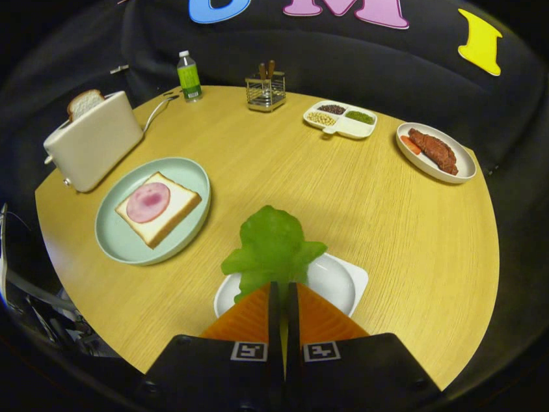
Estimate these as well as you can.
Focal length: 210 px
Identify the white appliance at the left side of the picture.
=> A toaster
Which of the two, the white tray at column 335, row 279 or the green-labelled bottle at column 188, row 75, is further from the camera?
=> The green-labelled bottle
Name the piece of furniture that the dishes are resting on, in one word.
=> Table
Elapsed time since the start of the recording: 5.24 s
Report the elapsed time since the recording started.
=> 5.24 s
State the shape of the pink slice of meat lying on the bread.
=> Round
